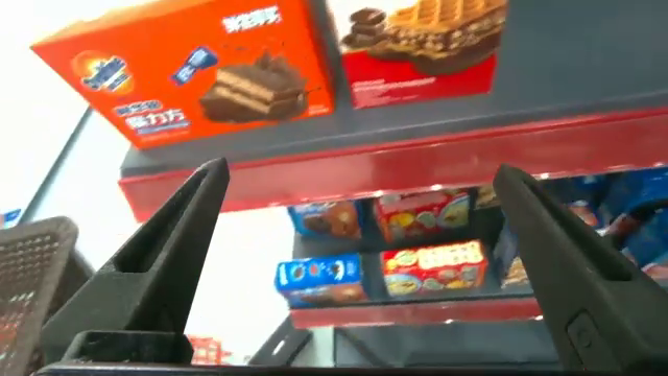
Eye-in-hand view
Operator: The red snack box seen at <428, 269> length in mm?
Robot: Maybe 142 mm.
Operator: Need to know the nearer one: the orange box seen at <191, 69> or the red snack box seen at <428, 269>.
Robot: The orange box sits closer.
